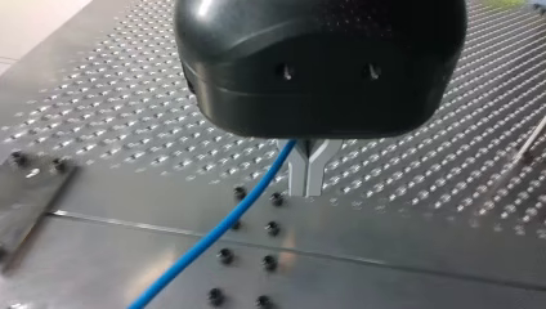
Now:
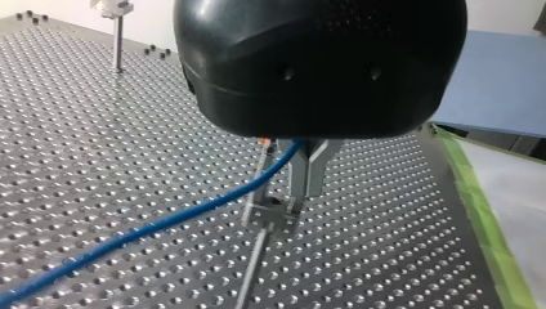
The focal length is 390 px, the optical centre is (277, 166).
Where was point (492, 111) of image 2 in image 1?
out of view
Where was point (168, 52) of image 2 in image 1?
out of view
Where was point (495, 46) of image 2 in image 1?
out of view
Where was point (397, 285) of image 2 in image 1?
out of view
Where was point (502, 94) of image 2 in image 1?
out of view
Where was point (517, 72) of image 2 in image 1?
out of view
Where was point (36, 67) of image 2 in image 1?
out of view
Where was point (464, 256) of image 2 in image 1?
out of view
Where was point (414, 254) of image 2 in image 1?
out of view
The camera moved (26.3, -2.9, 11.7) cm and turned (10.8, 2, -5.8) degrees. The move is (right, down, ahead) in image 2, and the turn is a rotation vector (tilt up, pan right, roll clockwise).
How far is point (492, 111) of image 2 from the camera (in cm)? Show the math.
In image 1: out of view, so can't triangulate
Depth by eye: about 81.3 cm
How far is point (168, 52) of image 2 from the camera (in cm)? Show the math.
In image 1: out of view, so can't triangulate
Depth by eye: about 75.9 cm
